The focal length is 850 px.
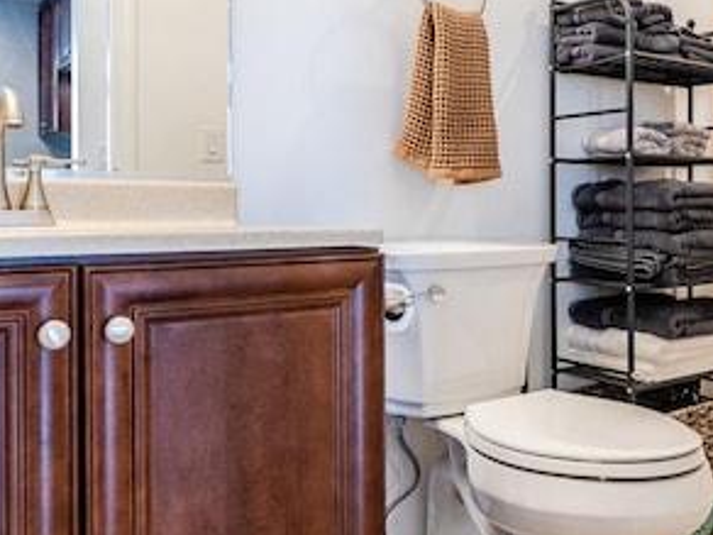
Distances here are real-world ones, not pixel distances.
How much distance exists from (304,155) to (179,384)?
30.7 inches

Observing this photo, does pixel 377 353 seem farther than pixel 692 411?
No

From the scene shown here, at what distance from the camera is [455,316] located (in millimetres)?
1727

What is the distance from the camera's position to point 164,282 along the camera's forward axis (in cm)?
117

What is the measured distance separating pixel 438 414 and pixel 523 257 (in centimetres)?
37

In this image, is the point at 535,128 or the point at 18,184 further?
the point at 535,128

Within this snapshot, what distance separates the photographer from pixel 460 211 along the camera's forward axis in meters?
2.07

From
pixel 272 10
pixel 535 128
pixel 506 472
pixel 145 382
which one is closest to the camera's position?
pixel 145 382

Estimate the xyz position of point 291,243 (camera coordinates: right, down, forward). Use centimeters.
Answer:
(-9, -4, 127)

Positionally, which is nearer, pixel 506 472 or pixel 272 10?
pixel 506 472

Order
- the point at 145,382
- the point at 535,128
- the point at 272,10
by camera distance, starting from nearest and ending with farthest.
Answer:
the point at 145,382 → the point at 272,10 → the point at 535,128

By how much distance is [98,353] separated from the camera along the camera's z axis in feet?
3.73

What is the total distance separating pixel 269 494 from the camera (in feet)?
4.10

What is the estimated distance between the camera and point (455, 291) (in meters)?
1.72

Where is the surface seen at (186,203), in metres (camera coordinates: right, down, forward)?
(-0.32, -0.13, 1.73)

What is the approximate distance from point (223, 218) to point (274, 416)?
24.2 inches

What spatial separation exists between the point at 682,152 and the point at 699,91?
484 millimetres

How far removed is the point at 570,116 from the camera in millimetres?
2205

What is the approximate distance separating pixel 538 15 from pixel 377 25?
1.69 feet

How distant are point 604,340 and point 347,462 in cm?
103

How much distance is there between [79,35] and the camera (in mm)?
1671

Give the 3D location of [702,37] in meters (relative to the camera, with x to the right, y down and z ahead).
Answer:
(0.93, -0.62, 2.14)

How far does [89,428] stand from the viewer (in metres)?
1.13
